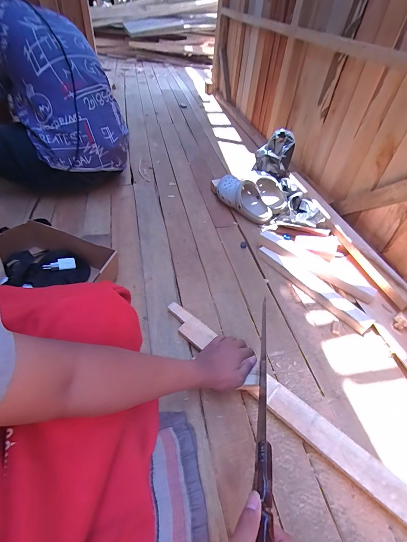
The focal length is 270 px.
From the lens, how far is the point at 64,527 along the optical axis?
304 mm

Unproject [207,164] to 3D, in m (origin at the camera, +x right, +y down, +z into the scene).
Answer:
(0.022, -0.536, 1.341)

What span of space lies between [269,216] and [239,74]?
54.08 inches

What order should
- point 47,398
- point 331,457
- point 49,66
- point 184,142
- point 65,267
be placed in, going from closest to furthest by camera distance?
point 47,398 → point 331,457 → point 65,267 → point 49,66 → point 184,142

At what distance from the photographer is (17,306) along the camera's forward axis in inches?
16.05

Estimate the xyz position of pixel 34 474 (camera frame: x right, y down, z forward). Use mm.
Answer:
(-193, 232, 306)

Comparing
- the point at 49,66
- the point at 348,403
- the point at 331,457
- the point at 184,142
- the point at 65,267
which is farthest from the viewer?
the point at 184,142

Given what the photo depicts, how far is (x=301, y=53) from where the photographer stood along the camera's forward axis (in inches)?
44.62

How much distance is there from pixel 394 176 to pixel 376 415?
662mm

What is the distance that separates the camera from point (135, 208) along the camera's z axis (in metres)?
1.033

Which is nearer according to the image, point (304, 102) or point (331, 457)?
point (331, 457)

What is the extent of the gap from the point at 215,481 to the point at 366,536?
0.822ft

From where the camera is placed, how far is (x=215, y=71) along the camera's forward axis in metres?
2.114

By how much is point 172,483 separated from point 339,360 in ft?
1.474

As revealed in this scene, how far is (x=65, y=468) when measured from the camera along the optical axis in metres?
0.334

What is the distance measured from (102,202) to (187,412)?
83.0 cm

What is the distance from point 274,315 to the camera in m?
0.709

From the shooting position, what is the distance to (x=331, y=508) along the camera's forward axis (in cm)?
45.2

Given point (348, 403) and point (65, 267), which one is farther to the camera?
point (65, 267)

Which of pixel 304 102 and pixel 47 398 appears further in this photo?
pixel 304 102

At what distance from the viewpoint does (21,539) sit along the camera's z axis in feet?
0.891

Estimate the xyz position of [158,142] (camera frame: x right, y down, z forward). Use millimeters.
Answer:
(-242, -688, 1431)

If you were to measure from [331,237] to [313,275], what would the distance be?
158mm
